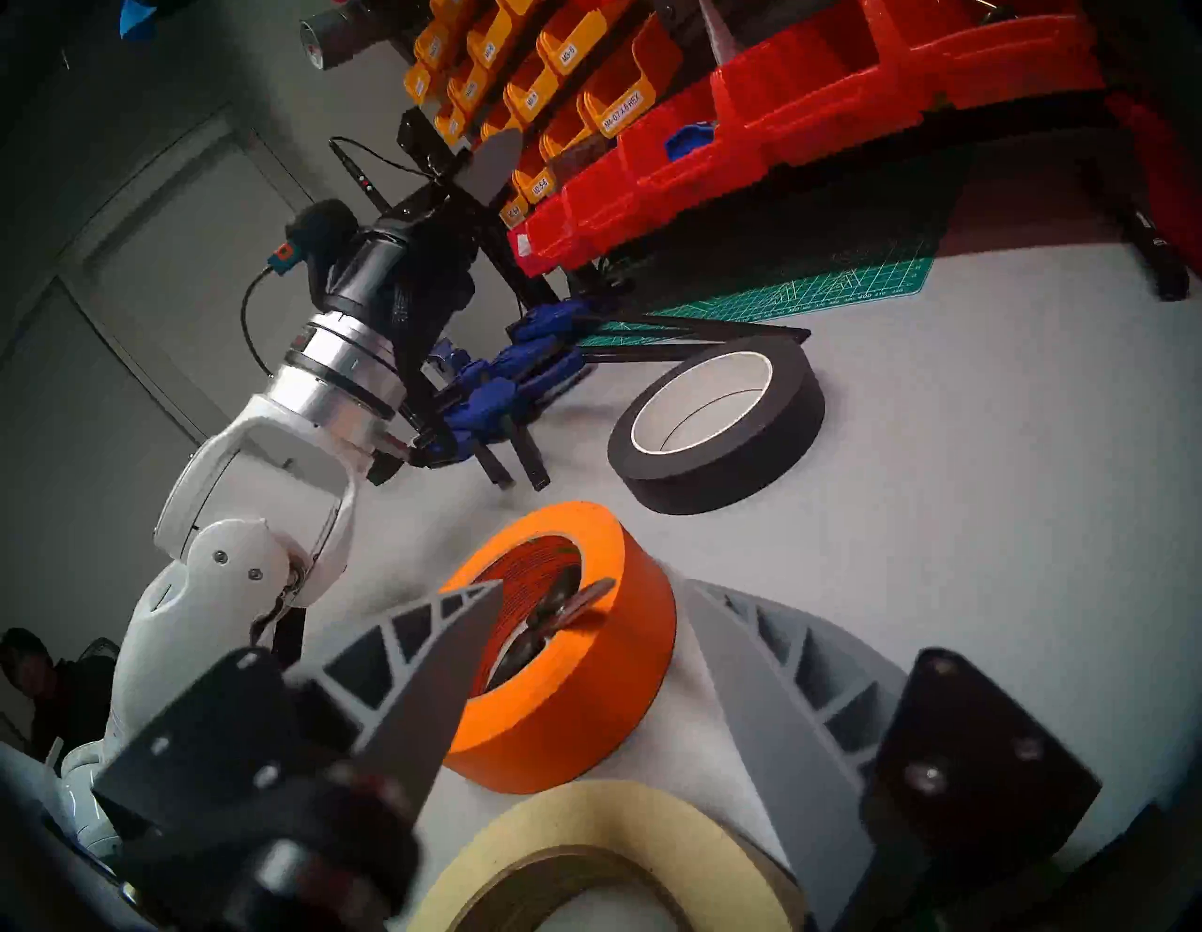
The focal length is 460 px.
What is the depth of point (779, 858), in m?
0.093
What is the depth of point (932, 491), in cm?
14.2
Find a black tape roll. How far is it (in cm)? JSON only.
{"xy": [690, 464], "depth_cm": 19.5}
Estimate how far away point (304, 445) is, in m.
0.244
